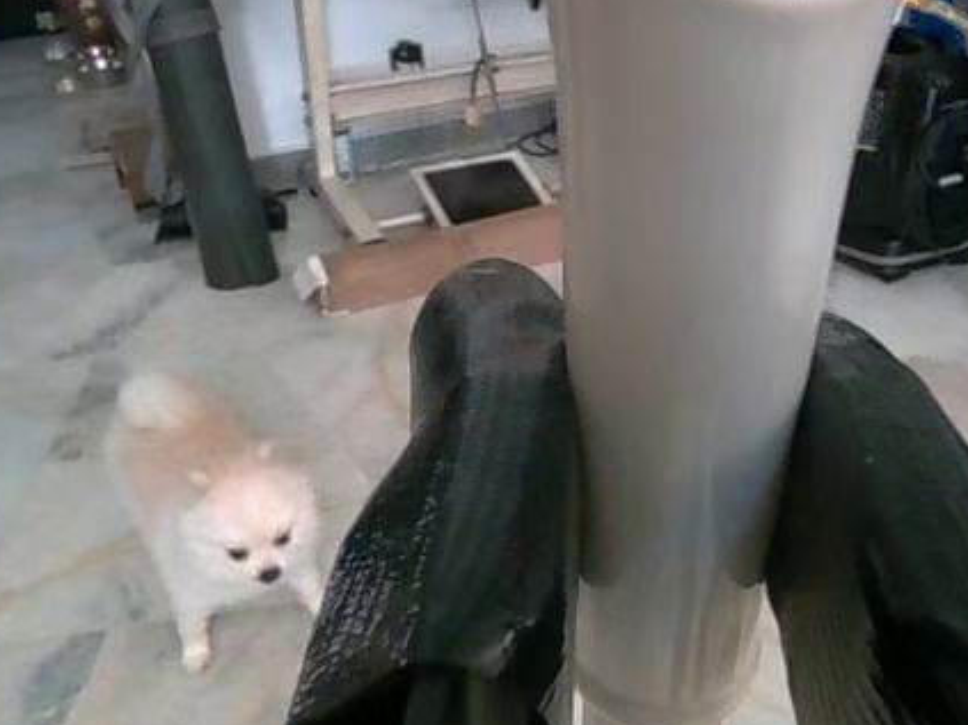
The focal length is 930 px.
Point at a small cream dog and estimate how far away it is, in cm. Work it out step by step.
Location: (227, 520)
Opposite edges: (143, 532), (302, 474)
Size in the image = √((302 - 143)² + (532 - 474)²) = 169 px
Physical size ≈ 16.8 cm
Distance = focal length · physical size / size in the image = 930 · 16.8 / 169 = 92.4 cm
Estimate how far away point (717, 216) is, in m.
0.06
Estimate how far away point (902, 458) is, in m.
0.07
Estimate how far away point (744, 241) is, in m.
0.07
